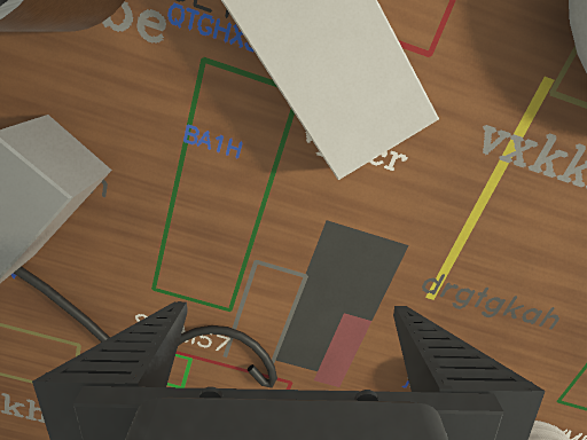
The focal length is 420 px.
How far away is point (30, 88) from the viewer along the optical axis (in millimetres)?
228

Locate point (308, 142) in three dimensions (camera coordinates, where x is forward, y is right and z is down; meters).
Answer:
(0.235, 0.009, -0.043)

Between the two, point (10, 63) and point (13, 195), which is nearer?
point (13, 195)

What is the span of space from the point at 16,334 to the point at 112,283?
0.284 feet

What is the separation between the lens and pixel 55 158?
21.2 centimetres

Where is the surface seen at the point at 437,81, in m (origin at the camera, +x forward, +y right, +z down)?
(0.220, 0.075, -0.072)

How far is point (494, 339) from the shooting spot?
11.27 inches

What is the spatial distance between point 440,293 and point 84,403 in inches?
8.99

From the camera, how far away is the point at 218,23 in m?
0.212

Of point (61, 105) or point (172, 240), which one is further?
point (172, 240)

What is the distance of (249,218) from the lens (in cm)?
25.5

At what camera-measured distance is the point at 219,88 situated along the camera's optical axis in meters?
0.225

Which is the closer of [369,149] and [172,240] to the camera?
[369,149]

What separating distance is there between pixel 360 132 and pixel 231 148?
0.074 metres

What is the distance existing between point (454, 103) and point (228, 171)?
129 mm

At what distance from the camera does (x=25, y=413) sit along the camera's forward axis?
1.072 ft

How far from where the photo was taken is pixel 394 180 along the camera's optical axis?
9.56 inches
